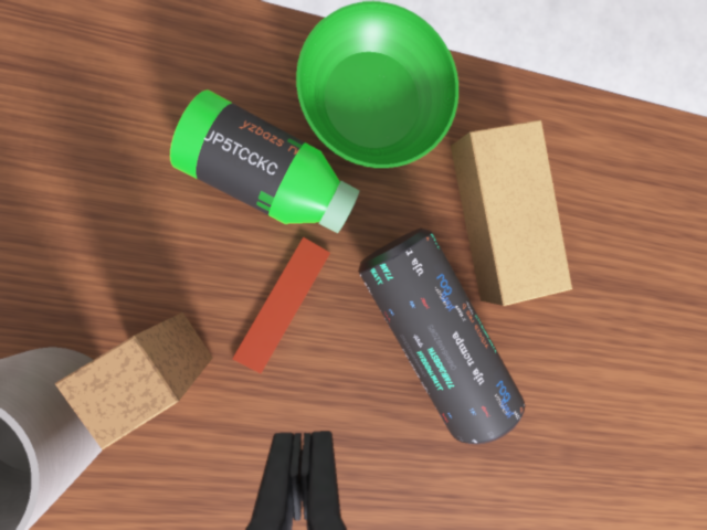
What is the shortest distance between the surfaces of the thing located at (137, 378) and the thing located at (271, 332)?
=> ~0.013 m
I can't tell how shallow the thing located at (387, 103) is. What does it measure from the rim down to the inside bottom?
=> ~0.024 m
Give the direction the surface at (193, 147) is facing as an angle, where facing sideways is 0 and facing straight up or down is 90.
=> ~61°
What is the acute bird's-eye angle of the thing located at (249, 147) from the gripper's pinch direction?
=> ~28°
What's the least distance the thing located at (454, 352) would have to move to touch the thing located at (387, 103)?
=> ~0.041 m
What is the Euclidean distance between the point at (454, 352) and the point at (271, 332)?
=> ~0.118 m
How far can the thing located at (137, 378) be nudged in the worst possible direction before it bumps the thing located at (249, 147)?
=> ~0.080 m
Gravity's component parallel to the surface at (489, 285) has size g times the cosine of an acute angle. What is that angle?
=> ~0°
